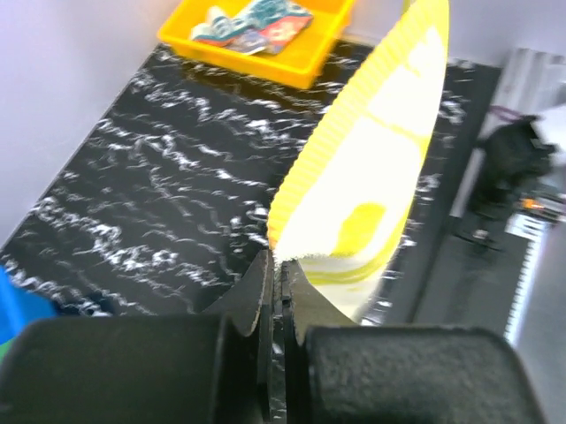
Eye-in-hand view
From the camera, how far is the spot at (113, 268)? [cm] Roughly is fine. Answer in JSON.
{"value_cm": 62}
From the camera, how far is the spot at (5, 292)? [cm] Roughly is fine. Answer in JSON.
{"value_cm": 49}
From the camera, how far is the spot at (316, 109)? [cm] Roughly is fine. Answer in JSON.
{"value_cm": 68}
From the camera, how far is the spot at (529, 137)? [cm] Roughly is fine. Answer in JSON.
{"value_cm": 43}
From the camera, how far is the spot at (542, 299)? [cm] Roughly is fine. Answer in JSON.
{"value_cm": 49}
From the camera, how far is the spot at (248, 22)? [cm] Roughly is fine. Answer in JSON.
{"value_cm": 73}
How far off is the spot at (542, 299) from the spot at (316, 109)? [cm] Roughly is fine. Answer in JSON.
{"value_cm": 49}
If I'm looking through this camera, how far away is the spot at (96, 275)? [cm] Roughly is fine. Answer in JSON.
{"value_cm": 62}
